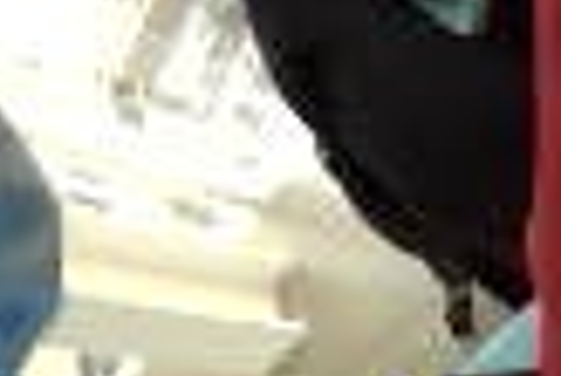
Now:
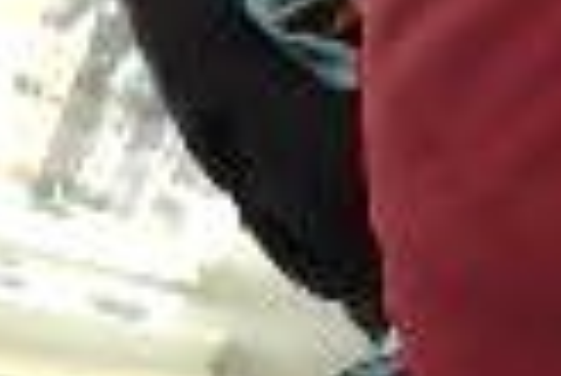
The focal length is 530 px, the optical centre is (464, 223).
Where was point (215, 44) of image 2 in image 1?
out of view
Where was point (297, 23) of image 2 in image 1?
out of view
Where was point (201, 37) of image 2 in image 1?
out of view
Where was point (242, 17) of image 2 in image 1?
out of view
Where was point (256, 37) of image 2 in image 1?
out of view
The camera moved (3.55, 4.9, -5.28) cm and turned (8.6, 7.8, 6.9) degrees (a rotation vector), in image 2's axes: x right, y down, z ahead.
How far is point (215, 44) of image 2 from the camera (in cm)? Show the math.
In image 1: out of view, so can't triangulate
Depth: about 48.8 cm
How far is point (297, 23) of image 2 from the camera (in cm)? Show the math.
In image 1: out of view, so can't triangulate
Depth: about 51.0 cm
